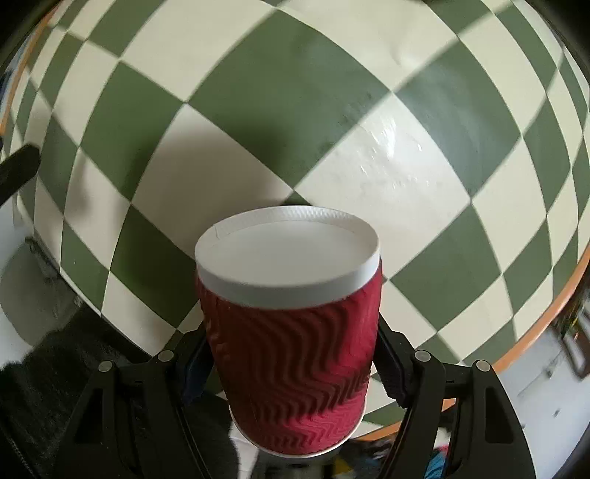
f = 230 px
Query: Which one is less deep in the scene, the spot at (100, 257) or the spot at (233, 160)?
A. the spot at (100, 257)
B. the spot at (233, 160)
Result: B
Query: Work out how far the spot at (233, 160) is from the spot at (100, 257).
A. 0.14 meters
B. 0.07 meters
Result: A
